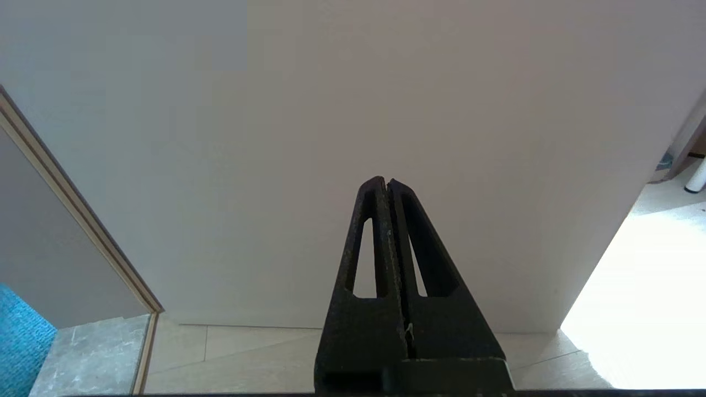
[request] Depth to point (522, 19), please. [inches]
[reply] The camera is 16.4 in from point (522, 19).
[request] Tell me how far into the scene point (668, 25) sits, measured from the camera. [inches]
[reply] It's roughly 16.4 in from the lens.
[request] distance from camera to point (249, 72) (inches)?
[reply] Its depth is about 18.7 in.
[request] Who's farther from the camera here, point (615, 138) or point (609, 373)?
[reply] Probably point (609, 373).
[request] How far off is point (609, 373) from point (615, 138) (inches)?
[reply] The distance is about 22.6 in.
